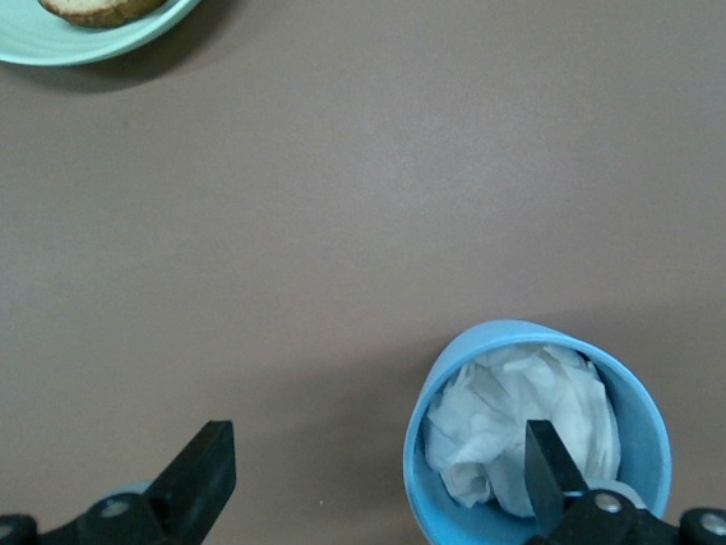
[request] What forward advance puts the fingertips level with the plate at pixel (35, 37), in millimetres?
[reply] 105
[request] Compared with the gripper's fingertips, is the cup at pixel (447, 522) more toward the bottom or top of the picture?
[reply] bottom
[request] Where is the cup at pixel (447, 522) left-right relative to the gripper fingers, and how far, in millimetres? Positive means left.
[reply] -22
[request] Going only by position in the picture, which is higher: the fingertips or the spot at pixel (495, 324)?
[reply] the spot at pixel (495, 324)
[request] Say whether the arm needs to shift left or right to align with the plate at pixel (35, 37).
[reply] left
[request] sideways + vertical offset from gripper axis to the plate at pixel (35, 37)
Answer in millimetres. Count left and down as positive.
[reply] [186, -161]
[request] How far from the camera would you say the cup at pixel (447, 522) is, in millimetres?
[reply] 165
